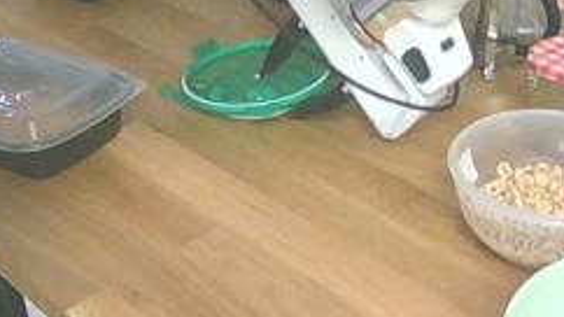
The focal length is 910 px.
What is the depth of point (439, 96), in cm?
80.5
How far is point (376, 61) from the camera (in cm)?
81.0
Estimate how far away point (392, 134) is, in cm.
82.4
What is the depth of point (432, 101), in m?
0.797
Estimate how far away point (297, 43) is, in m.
0.861
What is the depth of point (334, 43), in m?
0.826
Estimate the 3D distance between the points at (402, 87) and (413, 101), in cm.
2.2
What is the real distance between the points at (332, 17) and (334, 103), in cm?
8.9
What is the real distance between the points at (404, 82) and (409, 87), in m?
0.006
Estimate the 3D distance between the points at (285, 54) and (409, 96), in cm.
14.7
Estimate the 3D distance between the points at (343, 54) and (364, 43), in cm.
2.6
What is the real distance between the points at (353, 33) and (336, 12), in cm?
2.4
